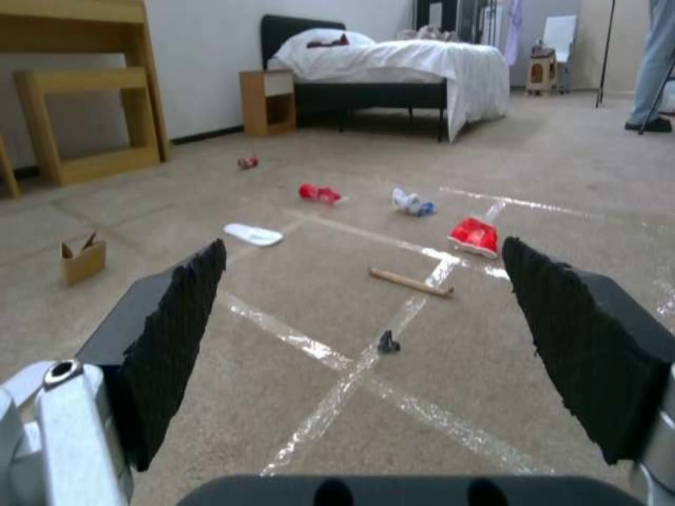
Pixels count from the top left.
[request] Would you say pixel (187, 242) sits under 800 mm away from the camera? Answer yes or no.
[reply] no
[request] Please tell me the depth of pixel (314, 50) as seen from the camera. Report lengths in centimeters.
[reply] 323 cm.
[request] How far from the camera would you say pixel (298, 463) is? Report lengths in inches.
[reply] Pixel (298, 463) sits about 22 in away.
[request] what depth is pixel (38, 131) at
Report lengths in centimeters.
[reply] It's roughly 201 cm from the lens.
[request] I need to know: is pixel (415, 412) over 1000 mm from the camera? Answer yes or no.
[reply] no
